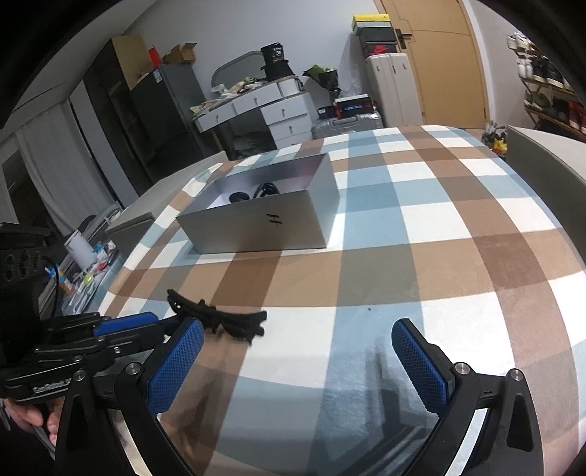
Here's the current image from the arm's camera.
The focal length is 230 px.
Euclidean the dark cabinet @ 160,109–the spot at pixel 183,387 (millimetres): 2277
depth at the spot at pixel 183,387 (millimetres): 145
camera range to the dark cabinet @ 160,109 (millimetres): 1467
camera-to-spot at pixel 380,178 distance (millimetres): 292
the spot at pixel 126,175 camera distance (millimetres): 2120
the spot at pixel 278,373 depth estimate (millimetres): 138
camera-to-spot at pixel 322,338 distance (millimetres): 149
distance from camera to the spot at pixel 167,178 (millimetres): 745
